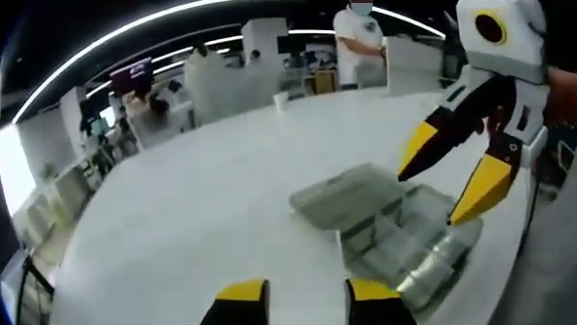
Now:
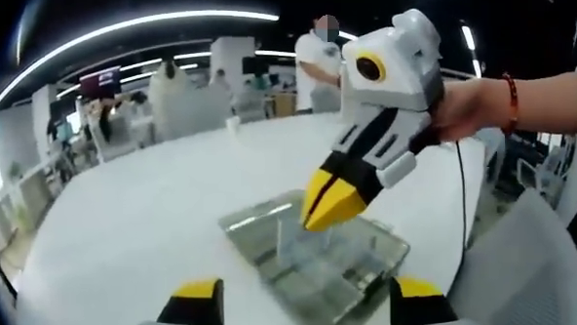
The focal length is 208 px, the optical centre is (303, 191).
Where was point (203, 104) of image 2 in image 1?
[245, 84]
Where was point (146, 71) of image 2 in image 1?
[178, 60]
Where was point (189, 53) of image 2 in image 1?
[220, 38]
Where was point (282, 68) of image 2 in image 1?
[317, 46]
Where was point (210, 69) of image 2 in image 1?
[243, 52]
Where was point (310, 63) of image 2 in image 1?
[350, 39]
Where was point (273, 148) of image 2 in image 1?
[327, 123]
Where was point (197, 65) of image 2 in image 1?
[229, 49]
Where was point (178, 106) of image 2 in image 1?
[220, 88]
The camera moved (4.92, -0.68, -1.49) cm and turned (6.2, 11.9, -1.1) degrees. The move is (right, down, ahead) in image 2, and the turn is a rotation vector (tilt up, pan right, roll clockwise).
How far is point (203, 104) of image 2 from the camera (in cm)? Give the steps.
In image 1: (245, 84)
Lens distortion: too large to triangulate
Estimated depth ≈ 110.5 cm
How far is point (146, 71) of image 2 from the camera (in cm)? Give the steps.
In image 1: (178, 60)
Lens distortion: too large to triangulate
Estimated depth ≈ 336.8 cm
